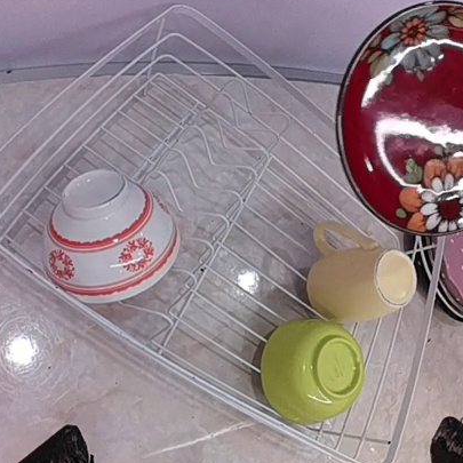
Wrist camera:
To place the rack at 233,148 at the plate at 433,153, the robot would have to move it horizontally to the right in the image.
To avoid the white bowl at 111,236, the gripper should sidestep right.
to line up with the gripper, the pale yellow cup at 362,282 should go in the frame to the left.
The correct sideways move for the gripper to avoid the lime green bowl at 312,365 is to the left.
